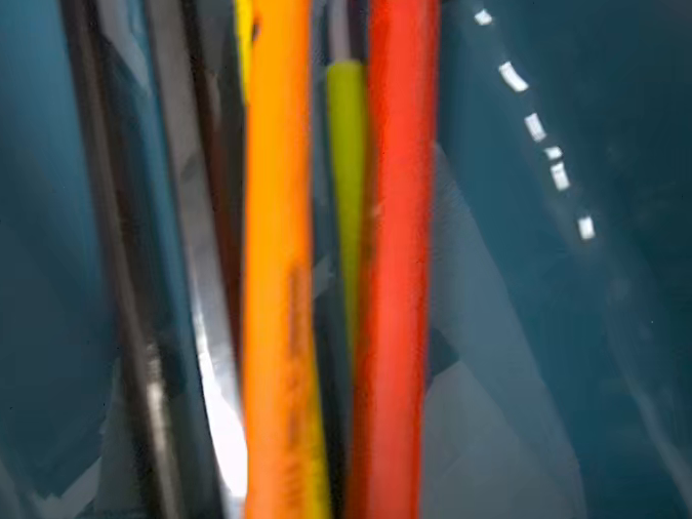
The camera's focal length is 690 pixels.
> For this image, determine the depth of the point at (374, 112).
1: 130 millimeters 2: 248 millimeters 3: 69 millimeters
1
> Distance of the point at (152, 255) from the lens?
1: 91 millimeters 2: 135 millimeters 3: 62 millimeters
2
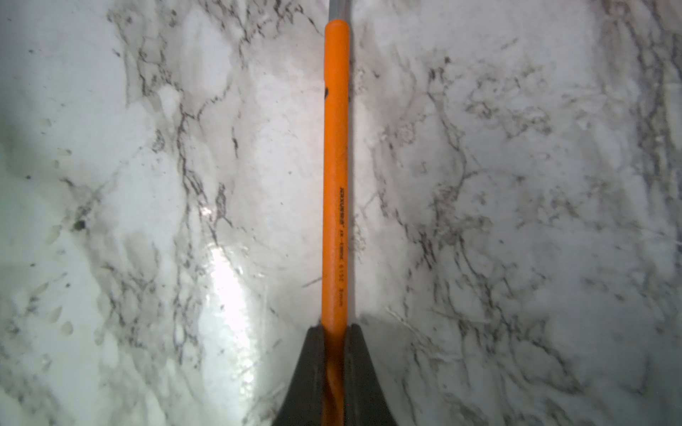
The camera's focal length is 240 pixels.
> For this image, determine the depth of the point at (94, 181).
1: 158 millimeters 2: 70 millimeters 3: 238 millimeters 4: 105 millimeters
4
> Distance of the point at (450, 169) from the lens?
1: 66 millimeters 2: 286 millimeters 3: 108 millimeters 4: 176 millimeters
3
